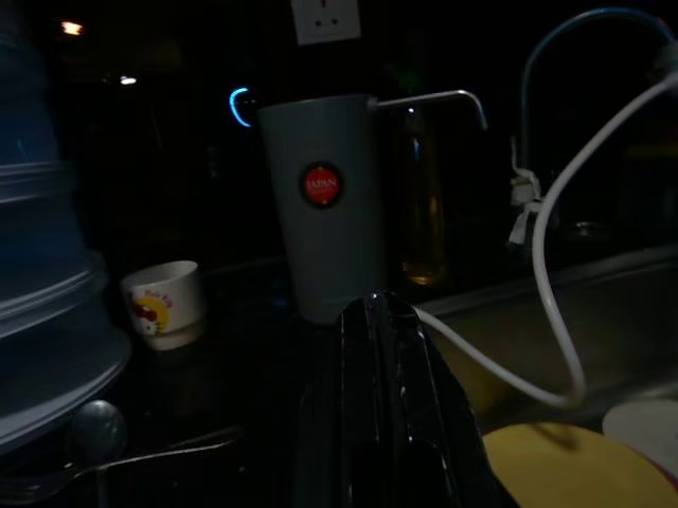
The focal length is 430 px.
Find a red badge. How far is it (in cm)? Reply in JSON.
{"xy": [323, 201], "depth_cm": 43.0}
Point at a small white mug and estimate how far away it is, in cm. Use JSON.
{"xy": [165, 301], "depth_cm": 44.7}
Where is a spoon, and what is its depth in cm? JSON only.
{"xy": [101, 433], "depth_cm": 33.4}
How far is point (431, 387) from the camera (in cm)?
7.1
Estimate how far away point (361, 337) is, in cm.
8.3
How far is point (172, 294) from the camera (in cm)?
44.9
